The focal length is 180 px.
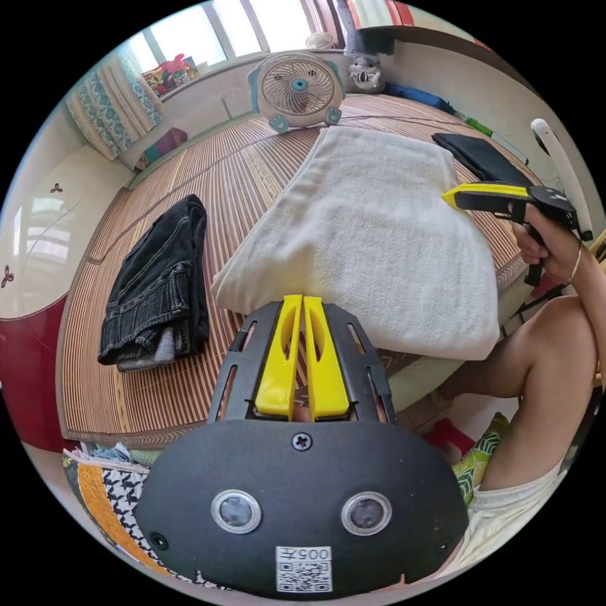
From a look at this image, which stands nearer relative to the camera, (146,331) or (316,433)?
(316,433)

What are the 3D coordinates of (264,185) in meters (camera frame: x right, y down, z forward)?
(-0.106, -0.318, 0.393)

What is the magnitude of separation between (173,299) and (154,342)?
84mm

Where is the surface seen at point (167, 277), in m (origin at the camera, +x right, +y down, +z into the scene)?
(-0.257, -0.056, 0.271)

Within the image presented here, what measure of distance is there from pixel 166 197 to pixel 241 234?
0.643 meters

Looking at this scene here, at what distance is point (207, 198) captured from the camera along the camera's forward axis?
0.432 m

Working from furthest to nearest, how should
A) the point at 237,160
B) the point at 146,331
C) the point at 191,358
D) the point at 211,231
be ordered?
the point at 237,160
the point at 211,231
the point at 191,358
the point at 146,331

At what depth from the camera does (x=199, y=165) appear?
0.603 meters

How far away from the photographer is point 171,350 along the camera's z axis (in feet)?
0.792

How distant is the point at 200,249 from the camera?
33.8 centimetres

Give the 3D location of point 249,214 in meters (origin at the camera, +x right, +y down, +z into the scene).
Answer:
(-0.125, -0.210, 0.360)

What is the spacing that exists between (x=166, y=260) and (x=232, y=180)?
1.075 feet

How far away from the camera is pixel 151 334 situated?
0.776 ft

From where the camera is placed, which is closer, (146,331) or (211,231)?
(146,331)

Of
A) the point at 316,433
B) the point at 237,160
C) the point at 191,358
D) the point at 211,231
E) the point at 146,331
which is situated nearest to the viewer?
the point at 316,433

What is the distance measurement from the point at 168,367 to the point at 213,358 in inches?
4.98

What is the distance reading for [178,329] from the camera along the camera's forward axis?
0.864 feet

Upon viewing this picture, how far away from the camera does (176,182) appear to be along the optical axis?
598 mm

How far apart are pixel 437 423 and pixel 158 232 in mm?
1300

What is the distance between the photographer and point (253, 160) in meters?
0.466

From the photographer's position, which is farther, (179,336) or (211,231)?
(211,231)

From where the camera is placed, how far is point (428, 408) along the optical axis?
2.236 ft

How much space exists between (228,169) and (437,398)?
125.9 cm
